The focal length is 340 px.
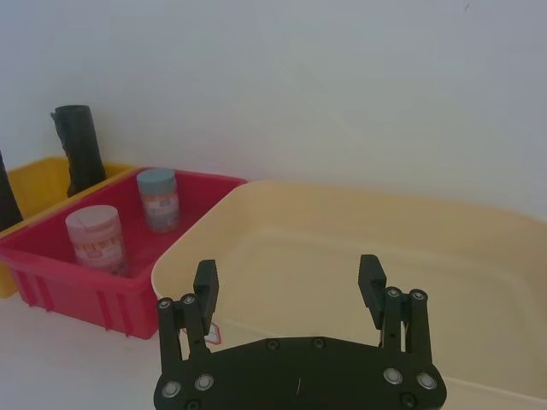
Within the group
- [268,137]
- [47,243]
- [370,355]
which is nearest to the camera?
[370,355]

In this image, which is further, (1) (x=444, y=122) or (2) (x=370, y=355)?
(1) (x=444, y=122)

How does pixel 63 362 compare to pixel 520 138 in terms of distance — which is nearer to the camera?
pixel 63 362

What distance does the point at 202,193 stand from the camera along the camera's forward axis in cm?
48.7

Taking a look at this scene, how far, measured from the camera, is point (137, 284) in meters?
0.269

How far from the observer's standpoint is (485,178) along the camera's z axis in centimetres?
38.2

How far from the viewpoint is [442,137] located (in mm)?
379

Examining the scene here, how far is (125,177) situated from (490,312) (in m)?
0.477

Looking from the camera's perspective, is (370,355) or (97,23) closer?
(370,355)

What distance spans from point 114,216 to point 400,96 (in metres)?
0.336

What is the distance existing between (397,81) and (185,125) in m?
0.286

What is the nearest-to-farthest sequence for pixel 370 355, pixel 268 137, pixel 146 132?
1. pixel 370 355
2. pixel 268 137
3. pixel 146 132

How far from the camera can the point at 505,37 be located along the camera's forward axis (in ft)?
1.065

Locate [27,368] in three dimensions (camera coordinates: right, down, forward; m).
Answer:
(-0.209, 0.139, 0.282)

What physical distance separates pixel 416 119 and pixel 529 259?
19.7 cm

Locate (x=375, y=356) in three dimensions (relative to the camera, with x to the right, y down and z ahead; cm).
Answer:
(3.3, 5.0, 10.9)

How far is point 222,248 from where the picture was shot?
395mm

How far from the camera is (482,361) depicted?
0.286 m

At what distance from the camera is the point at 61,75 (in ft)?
1.674

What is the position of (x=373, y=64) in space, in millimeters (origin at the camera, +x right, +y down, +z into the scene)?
(109, -156, 370)

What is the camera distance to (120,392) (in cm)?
26.3

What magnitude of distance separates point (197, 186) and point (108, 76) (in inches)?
8.15

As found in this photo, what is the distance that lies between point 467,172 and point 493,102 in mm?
79
